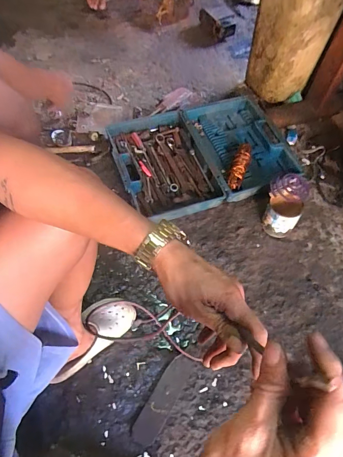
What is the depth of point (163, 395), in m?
0.751
